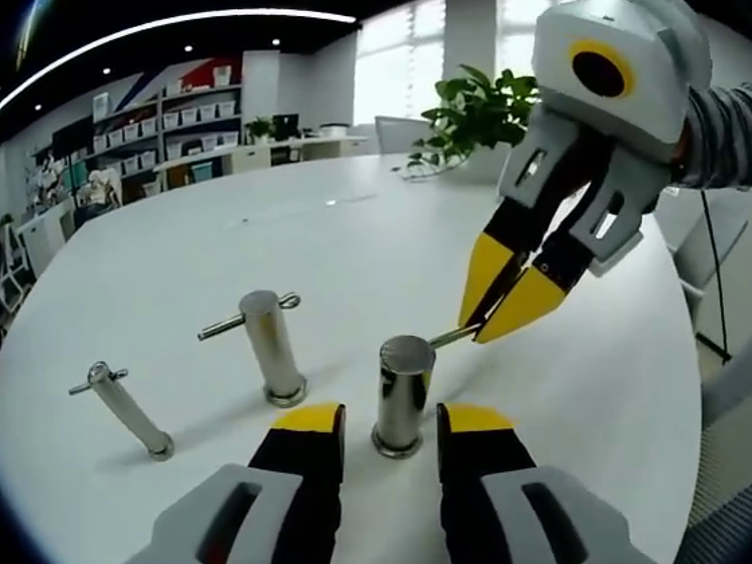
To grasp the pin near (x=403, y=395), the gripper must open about 0.018 meters.
